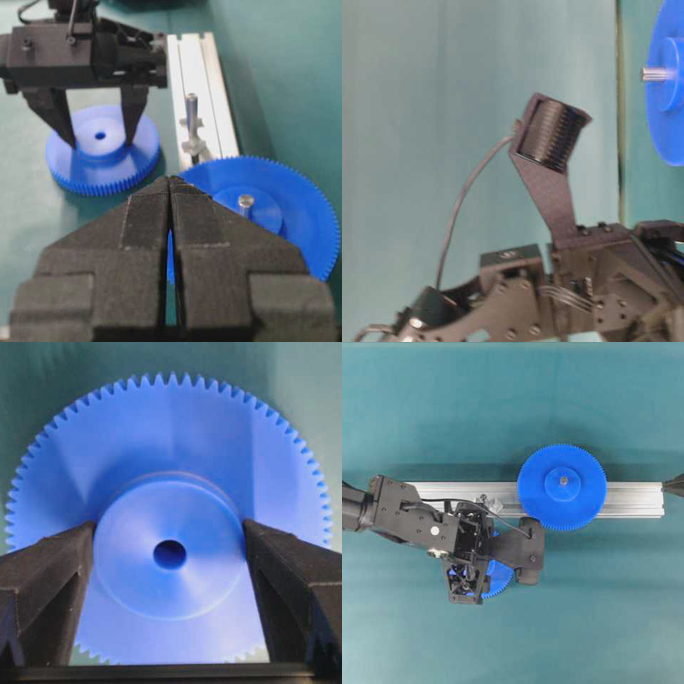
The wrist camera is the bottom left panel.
the small gear at x=169, y=449 camera range - 6.2in
the spot at pixel x=306, y=461 camera range - 6.3in
the spot at pixel x=208, y=369 range from camera - 6.5in
true distance the spot at pixel x=27, y=508 to the spot at pixel x=306, y=461 - 4.0in
